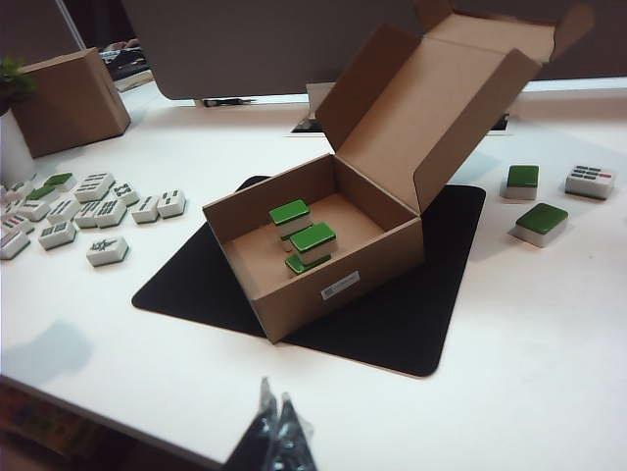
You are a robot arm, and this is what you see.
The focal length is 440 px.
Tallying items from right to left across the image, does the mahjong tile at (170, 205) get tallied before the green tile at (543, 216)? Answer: no
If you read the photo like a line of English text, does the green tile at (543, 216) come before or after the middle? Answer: after
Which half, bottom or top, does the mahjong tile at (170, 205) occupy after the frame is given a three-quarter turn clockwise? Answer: bottom
